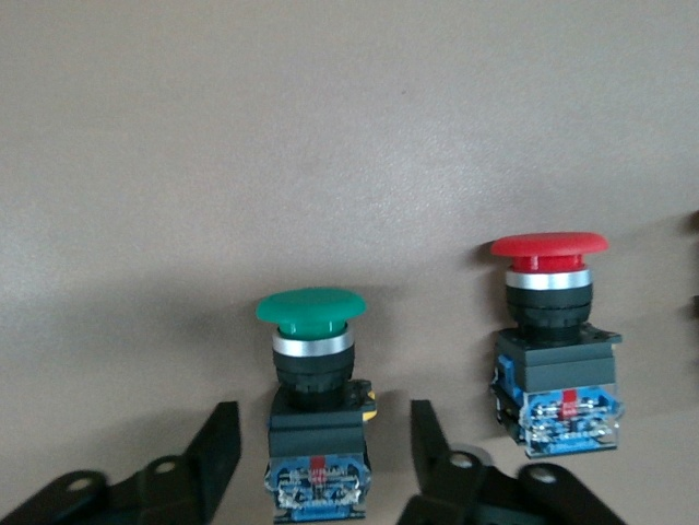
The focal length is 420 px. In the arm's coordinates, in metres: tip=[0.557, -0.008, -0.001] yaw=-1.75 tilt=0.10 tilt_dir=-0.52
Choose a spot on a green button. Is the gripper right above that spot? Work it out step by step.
Green button: pixel (314, 373)
Going straight down, the gripper lands at: (324, 418)
Error right in the picture ≈ -0.002 m
Error up in the picture ≈ 0.023 m
Picture right, in the arm's axes = (cos(yaw), sin(yaw)) = (cos(-1.75), sin(-1.75)) = (-0.178, -0.984)
Picture up, in the arm's axes = (-sin(yaw), cos(yaw)) = (0.984, -0.178)
Move = error right × picture right + error up × picture up = -0.002 × (-0.178, -0.984) + 0.023 × (0.984, -0.178) = (0.023, -0.002) m
Goal = tip + move = (0.557, -0.008) + (0.023, -0.002) = (0.580, -0.010) m
Length of the move = √(0.023² + (-0.002)²) = 0.023 m
Lined up (within 0.02 m)? 0.023 ≥ 0.02, so no
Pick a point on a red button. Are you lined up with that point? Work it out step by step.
Red button: pixel (552, 345)
Going straight down, the gripper lands at: (324, 418)
Error right in the picture ≈ 0.080 m
Error up in the picture ≈ 0.031 m
Picture right, in the arm's axes = (cos(yaw), sin(yaw)) = (cos(-1.75), sin(-1.75)) = (-0.178, -0.984)
Picture up, in the arm's axes = (-sin(yaw), cos(yaw)) = (0.984, -0.178)
Move = error right × picture right + error up × picture up = 0.080 × (-0.178, -0.984) + 0.031 × (0.984, -0.178) = (0.016, -0.084) m
Goal = tip + move = (0.557, -0.008) + (0.016, -0.084) = (0.573, -0.092) m
Length of the move = √(0.016² + (-0.084)²) = 0.086 m
Lined up (within 0.02 m)? 0.086 ≥ 0.02, so no
